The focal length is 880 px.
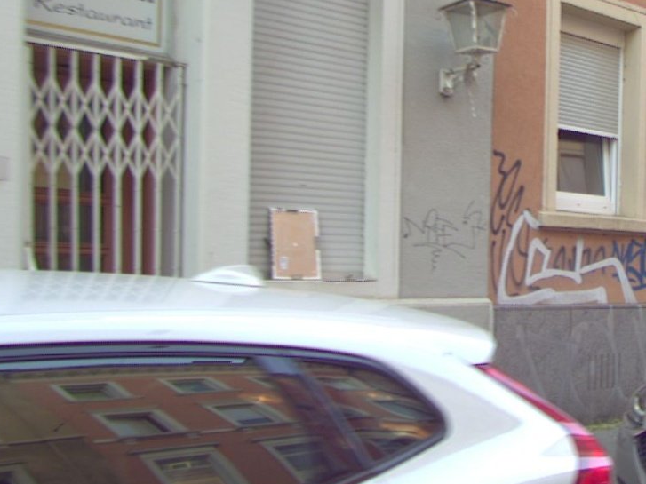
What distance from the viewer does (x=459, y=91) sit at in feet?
21.5

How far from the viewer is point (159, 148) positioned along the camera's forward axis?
566 cm

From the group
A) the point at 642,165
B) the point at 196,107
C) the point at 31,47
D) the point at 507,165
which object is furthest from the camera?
the point at 642,165

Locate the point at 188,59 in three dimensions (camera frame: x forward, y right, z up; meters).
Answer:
(5.73, -0.81, 1.09)

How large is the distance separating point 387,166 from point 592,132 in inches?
118

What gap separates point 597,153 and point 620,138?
362 mm

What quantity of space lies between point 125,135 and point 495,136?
2.72 meters

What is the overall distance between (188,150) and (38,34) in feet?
3.41

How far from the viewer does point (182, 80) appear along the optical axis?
228 inches

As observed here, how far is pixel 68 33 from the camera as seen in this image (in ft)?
18.2

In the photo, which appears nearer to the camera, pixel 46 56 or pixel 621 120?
pixel 46 56

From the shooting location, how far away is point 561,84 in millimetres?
7464

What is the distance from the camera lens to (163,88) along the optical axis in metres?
6.04

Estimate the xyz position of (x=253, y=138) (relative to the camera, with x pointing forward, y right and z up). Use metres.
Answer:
(5.88, -0.43, 0.64)

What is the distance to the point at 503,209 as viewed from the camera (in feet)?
22.4

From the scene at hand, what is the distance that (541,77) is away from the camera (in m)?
7.05

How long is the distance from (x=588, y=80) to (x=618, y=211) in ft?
3.82

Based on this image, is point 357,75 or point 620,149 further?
point 620,149

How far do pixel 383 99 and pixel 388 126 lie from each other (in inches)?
7.1

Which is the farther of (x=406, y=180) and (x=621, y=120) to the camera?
(x=621, y=120)

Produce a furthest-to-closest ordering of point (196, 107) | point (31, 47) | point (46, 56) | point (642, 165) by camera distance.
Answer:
point (642, 165)
point (46, 56)
point (196, 107)
point (31, 47)

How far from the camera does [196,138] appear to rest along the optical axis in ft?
18.5

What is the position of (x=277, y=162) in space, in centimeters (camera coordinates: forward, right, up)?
(599, -28, 50)
